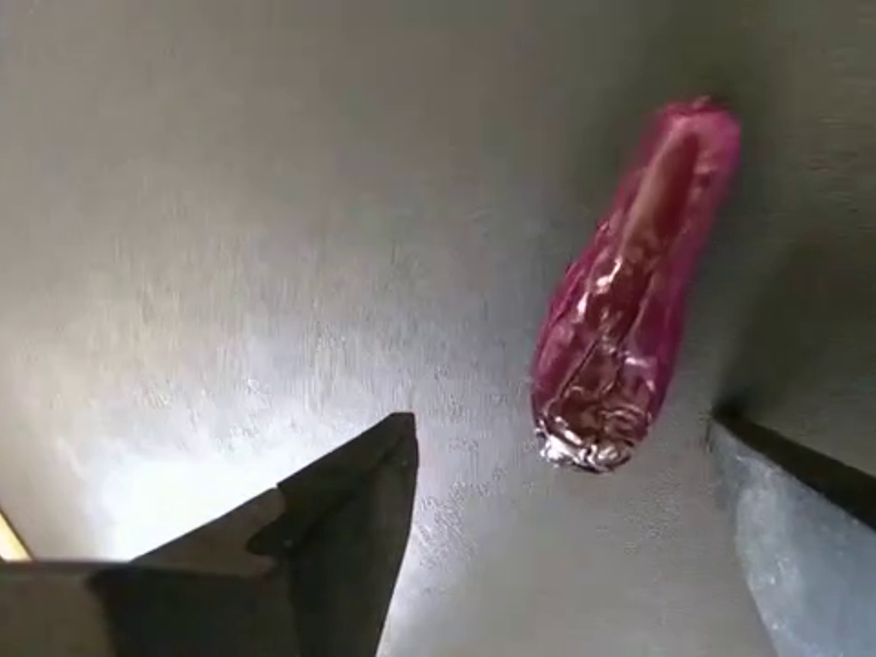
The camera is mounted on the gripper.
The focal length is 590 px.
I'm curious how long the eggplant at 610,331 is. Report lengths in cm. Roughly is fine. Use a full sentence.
The maximum extent of the eggplant at 610,331 is roughly 5 cm.

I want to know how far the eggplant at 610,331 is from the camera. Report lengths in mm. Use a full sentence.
The range from the camera to the eggplant at 610,331 is 83 mm.

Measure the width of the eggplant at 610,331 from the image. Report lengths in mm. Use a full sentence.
From the image, the width of the eggplant at 610,331 is estimated at 16 mm.

